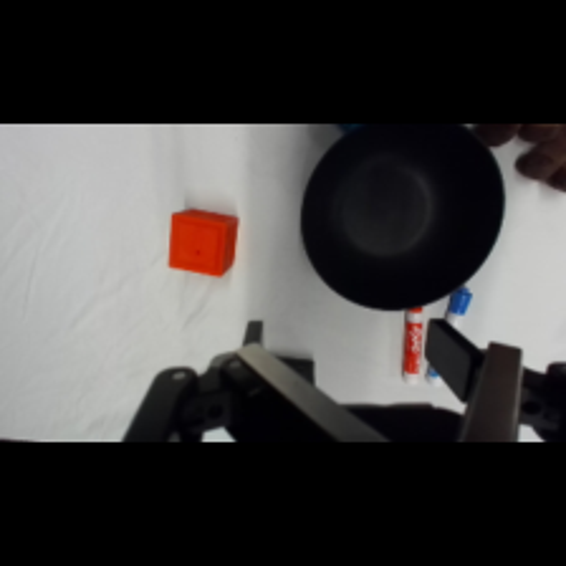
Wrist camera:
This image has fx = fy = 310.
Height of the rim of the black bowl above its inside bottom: 5.5 cm
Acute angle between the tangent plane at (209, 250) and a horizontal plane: 2 deg
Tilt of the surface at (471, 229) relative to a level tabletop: 63 deg
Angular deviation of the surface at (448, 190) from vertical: 43 deg
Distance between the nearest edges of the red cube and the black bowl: 7.3 cm
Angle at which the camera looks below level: 73 deg
